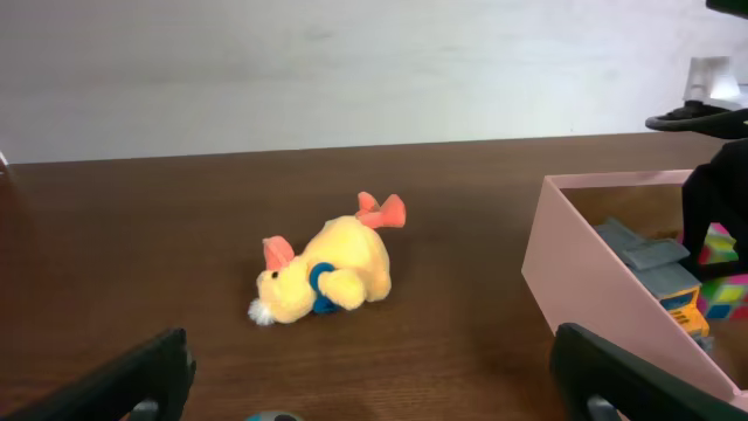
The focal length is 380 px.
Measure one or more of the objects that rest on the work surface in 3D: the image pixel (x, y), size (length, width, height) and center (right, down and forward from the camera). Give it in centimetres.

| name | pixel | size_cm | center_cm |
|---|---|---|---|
| yellow plush duck | [346, 264] | [14.6, 8.3, 6.5] | [-3.1, 5.0, 32.4] |

